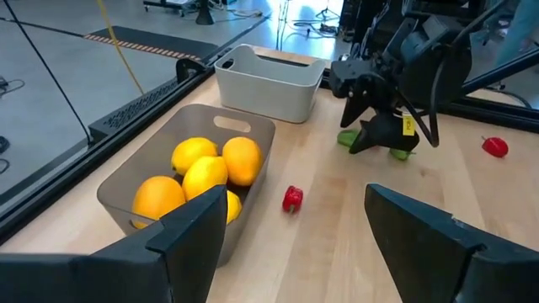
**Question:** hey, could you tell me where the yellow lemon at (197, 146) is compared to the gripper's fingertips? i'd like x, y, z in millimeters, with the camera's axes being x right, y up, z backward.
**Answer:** (-109, 29, -254)

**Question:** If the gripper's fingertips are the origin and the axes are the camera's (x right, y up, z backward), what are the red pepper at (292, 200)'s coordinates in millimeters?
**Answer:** (16, -39, -236)

